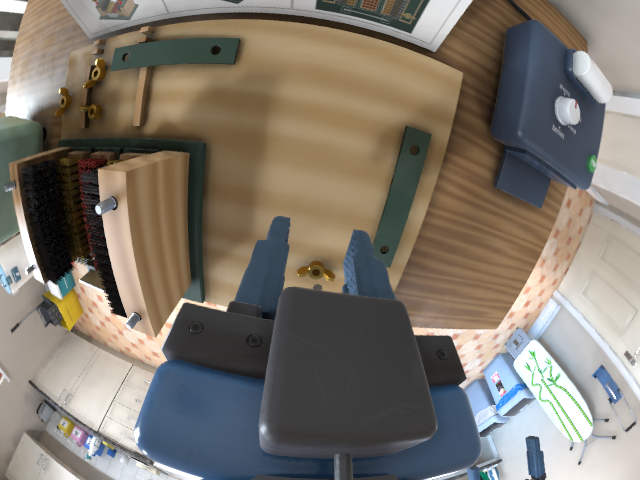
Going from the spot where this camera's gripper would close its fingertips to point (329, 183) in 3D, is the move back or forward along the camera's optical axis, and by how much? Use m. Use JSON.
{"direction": "forward", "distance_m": 0.064}

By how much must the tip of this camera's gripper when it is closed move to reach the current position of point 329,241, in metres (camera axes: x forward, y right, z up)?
(0.089, 0.011, -0.001)

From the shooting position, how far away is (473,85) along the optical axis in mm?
190

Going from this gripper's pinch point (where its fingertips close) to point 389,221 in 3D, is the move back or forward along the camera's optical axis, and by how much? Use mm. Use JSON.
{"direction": "forward", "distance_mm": 75}

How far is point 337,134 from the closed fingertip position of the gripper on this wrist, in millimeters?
105

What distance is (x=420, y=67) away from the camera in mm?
173

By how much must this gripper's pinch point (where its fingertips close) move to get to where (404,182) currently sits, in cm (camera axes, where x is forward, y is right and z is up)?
(5.8, 8.0, 5.5)

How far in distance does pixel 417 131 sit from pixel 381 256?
0.130 m

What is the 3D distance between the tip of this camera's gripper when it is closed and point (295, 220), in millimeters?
85

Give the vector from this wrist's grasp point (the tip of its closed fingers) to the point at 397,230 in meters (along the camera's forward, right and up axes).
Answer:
(0.079, 0.079, 0.010)

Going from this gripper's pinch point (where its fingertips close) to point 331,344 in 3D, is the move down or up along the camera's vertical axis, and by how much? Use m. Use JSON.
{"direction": "down", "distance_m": 0.019}

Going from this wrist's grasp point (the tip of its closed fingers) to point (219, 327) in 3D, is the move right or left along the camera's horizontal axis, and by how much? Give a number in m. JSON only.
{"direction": "left", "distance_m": 0.028}

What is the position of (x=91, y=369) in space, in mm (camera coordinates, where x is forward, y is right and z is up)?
(1379, -2187, -1239)

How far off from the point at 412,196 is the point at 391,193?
2.2 cm

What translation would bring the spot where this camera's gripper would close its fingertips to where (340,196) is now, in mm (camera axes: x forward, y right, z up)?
(69, 20, 42)

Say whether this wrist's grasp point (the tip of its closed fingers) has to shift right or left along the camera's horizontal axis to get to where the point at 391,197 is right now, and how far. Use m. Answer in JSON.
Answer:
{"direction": "right", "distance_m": 0.068}

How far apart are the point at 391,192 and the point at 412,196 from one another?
0.022 meters

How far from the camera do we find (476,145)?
0.717 ft

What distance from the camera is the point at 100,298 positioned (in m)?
1.442

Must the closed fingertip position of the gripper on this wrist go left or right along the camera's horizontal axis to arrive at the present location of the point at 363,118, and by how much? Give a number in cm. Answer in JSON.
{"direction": "right", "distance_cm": 3.9}
